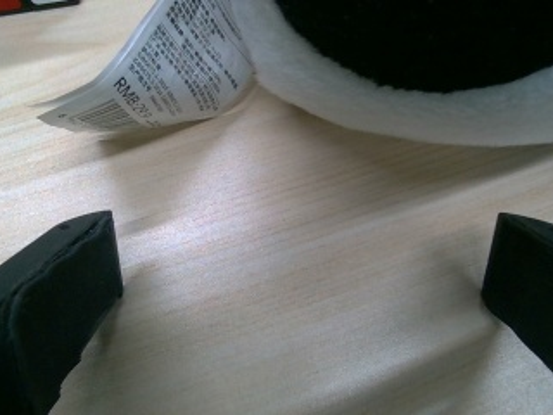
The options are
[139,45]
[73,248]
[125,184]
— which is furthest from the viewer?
[125,184]

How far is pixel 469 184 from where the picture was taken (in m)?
0.12

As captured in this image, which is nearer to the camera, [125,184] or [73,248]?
[73,248]

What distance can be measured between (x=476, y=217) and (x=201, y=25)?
10.0 cm

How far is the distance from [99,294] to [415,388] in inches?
3.11

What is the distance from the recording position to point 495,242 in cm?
8.7

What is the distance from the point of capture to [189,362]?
95 mm

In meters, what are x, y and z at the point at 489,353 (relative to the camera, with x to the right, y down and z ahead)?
(0.056, 0.038, 0.099)

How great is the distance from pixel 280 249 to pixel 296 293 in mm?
13

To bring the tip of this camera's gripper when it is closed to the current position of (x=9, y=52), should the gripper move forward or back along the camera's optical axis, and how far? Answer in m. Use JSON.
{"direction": "forward", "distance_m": 0.024}

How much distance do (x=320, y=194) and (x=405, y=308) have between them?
0.04 meters

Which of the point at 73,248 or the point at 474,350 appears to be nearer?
the point at 73,248

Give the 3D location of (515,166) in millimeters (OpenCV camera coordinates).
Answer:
(79, -13, 125)

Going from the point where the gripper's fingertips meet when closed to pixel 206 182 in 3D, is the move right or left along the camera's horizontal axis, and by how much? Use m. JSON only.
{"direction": "left", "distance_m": 0.030}

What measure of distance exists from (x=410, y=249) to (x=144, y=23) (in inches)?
3.76

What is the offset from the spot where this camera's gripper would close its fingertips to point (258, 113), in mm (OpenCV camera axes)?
(-14, -39, 16)

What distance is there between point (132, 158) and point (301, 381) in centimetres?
8.4

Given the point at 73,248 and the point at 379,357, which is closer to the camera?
the point at 73,248

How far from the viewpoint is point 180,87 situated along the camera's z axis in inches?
4.28

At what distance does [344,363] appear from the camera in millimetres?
96

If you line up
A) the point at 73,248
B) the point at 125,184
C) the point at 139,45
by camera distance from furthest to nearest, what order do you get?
the point at 125,184 → the point at 139,45 → the point at 73,248

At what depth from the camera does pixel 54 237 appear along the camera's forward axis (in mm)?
72

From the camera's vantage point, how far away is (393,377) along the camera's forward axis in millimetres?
95

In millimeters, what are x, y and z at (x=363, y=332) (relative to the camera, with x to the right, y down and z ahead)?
(23, 33, 100)

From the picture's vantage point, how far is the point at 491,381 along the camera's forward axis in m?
0.10

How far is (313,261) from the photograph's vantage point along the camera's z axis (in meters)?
0.11

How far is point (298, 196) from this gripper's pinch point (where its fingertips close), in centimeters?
1.1
